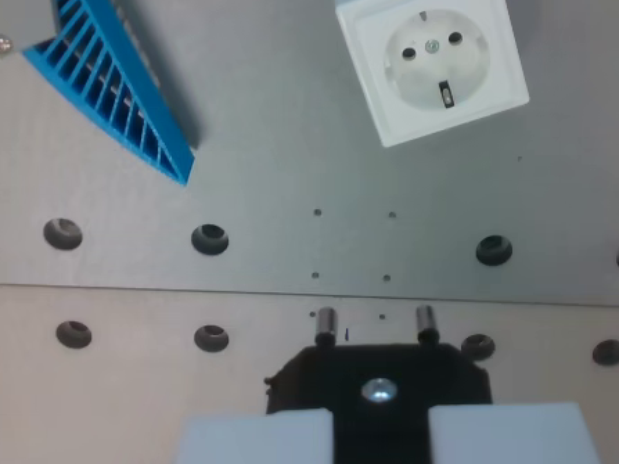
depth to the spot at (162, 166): 35.9 centimetres
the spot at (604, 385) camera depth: 45.4 centimetres
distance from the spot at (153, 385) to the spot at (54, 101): 16.6 centimetres
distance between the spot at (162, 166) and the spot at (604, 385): 26.7 centimetres
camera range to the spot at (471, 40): 32.2 centimetres
